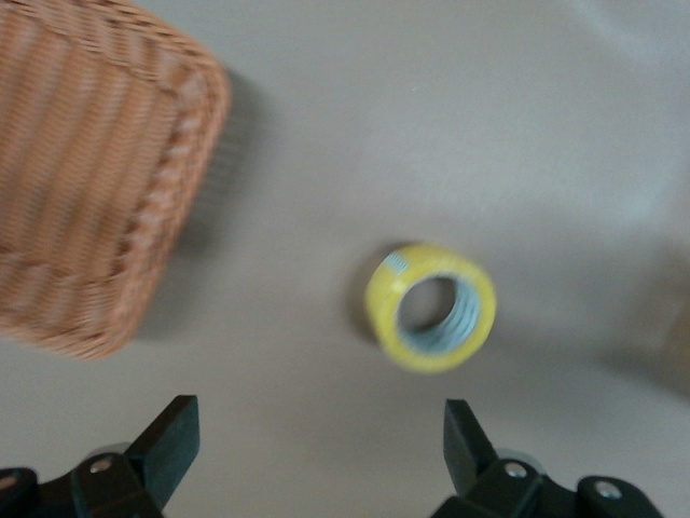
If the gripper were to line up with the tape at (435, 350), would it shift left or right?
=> That's right.
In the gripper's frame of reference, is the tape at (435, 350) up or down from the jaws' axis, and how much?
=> For the arm to point straight at the tape at (435, 350), its up/down shift in the gripper's frame is 3.6 cm down.
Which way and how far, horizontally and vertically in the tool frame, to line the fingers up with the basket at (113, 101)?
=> Go 17.2 cm to the left and 17.3 cm up.
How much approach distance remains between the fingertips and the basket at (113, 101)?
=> Looks like 17.3 cm.
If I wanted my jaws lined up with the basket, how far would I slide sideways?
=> I'd say 17.2 cm to the left.
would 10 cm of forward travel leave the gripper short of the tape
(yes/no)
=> yes
